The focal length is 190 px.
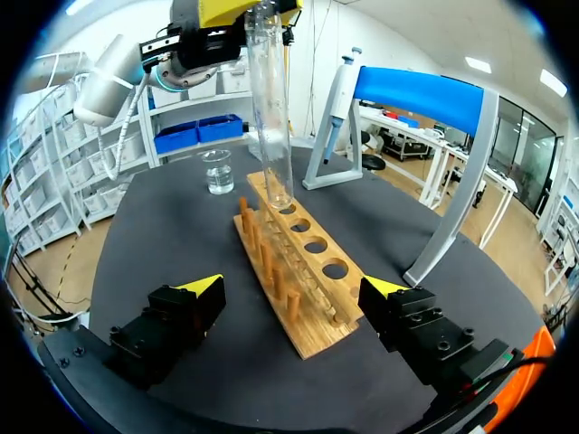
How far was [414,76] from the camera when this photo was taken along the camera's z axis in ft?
0.579

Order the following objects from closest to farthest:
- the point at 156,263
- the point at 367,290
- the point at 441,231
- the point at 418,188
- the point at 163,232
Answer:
the point at 367,290, the point at 441,231, the point at 156,263, the point at 163,232, the point at 418,188

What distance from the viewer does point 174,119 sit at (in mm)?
1689

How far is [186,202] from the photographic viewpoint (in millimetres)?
370

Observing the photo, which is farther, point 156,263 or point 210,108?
point 210,108

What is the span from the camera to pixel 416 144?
2.736 meters

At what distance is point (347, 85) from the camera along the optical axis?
0.259m

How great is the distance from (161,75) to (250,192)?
0.970 feet

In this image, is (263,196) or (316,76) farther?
(316,76)

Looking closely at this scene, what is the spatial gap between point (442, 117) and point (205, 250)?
0.379 metres

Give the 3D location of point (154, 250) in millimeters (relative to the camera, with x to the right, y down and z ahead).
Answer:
(-236, 67, 256)

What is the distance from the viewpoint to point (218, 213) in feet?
1.120

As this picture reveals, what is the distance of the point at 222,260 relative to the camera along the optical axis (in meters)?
0.255

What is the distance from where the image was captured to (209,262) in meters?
0.250

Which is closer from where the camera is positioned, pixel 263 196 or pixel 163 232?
pixel 263 196

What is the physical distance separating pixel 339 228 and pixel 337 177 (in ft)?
0.550

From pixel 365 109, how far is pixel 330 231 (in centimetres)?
210.4

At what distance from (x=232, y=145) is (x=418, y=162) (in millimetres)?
3142

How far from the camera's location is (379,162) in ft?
5.511

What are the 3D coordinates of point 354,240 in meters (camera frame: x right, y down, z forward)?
(0.097, 0.046, 0.292)

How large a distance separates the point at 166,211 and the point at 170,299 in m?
0.353

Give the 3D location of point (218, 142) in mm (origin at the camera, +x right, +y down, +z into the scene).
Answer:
(-685, -630, 1575)

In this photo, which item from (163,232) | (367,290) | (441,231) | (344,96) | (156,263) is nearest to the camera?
(367,290)
